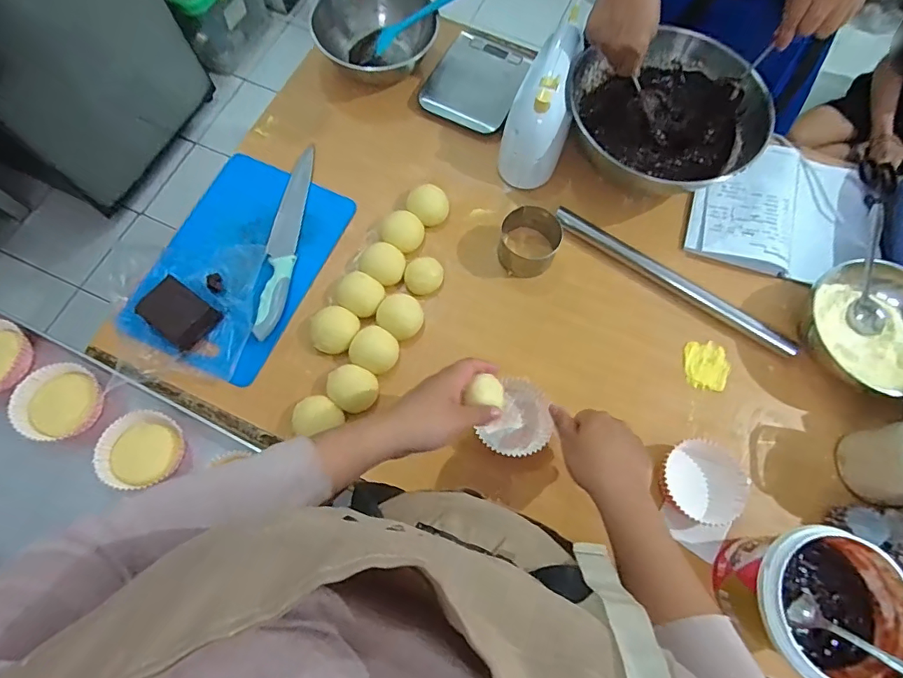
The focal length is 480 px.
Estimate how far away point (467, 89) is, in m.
0.76
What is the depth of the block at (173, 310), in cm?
59.9
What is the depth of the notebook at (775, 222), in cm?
69.6
